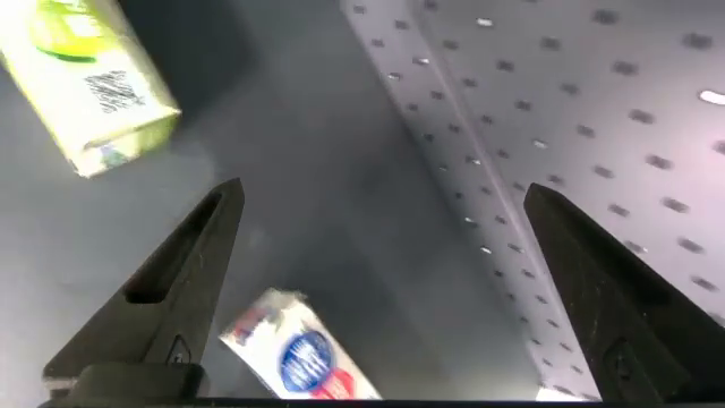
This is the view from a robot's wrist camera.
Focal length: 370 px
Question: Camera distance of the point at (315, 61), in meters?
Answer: 0.24

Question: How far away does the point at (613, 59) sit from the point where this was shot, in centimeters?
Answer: 17

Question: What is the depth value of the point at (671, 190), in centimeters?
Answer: 18

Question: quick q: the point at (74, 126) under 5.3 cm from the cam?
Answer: No

